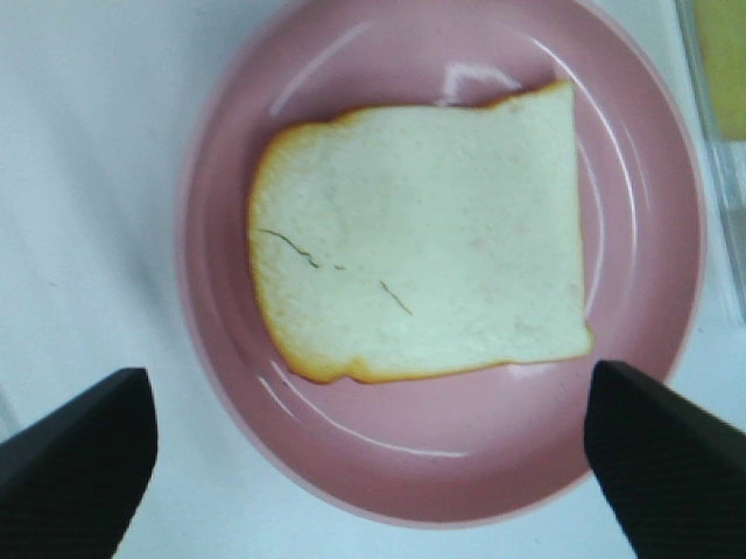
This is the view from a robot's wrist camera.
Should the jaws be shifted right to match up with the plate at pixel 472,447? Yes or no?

yes

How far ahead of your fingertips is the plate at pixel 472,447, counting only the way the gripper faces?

roughly 9.9 cm

